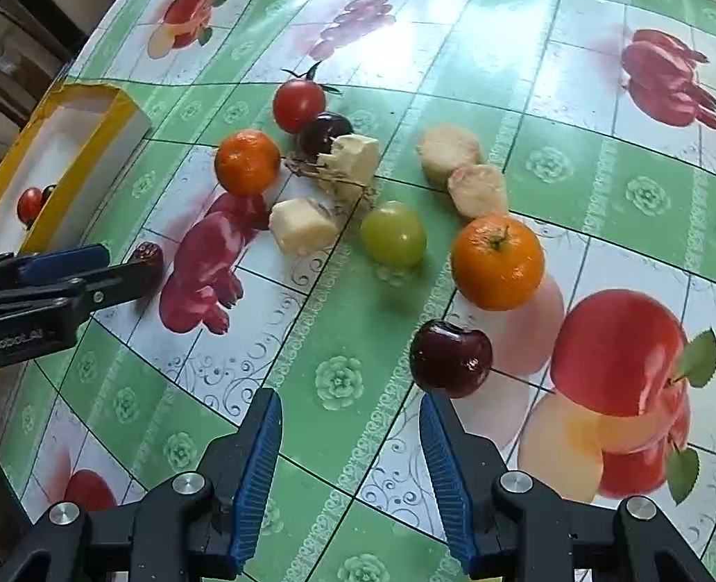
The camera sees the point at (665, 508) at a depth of 115 mm.
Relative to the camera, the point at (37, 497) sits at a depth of 207 mm.
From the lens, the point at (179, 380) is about 201 mm away.
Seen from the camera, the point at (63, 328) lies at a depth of 135 mm.
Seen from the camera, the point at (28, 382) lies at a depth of 247 mm.
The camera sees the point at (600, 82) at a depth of 187 mm.
